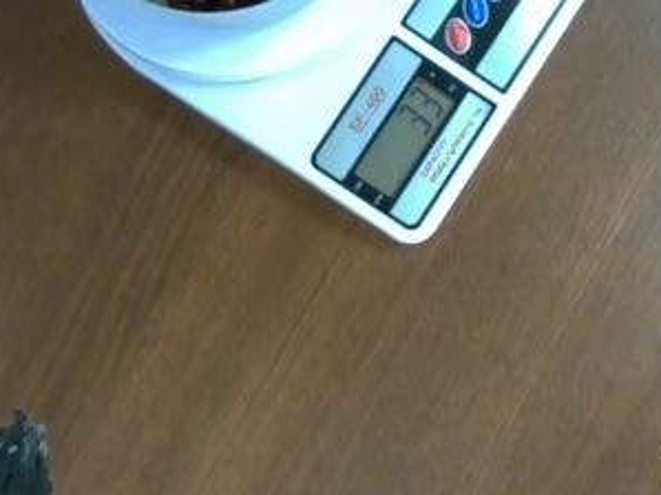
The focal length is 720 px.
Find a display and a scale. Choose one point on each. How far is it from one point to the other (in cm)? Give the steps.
Display: at (418, 118), depth ≈ 31.6 cm
Scale: at (370, 89), depth ≈ 31.4 cm
Gap across the image ≈ 2.5 cm
Depth gap = 31.6 - 31.4 = 0.2 cm
Distance = √(gap across the image² + depth gap²) = √(2.5² + 0.2²) = 2.5 cm
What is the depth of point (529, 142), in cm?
33.2
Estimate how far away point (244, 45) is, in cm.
29.7
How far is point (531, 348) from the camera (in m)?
0.322
